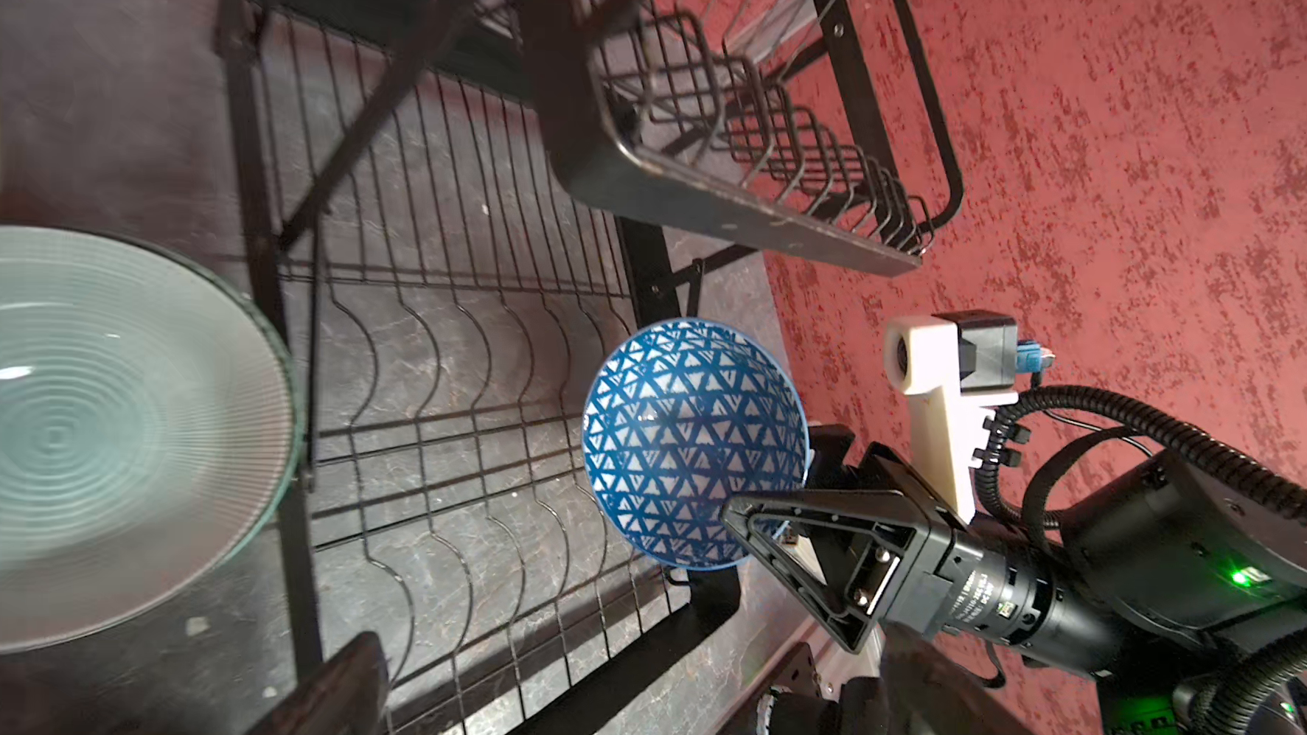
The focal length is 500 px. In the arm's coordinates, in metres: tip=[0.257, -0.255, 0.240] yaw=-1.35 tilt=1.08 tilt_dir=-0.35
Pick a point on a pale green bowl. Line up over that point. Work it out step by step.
Pale green bowl: pixel (69, 437)
Going straight down, the gripper lands at: (297, 612)
Gap right in the image ≈ -0.093 m
Gap up in the image ≈ 0.058 m
Image right, in the arm's axes = (cos(yaw), sin(yaw)) = (cos(-1.35), sin(-1.35)) = (0.219, -0.976)
Image up, in the arm's axes = (-sin(yaw), cos(yaw)) = (0.976, 0.219)
Move = gap right · image right + gap up · image up = -0.093 · (0.219, -0.976) + 0.058 · (0.976, 0.219) = (0.036, 0.103) m
Target = tip + move = (0.257, -0.255) + (0.036, 0.103) = (0.293, -0.152) m
Distance to move = √(0.036² + 0.103²) = 0.109 m
Lined up to begin with (within 0.02 m)? 0.109 ≥ 0.02, so no
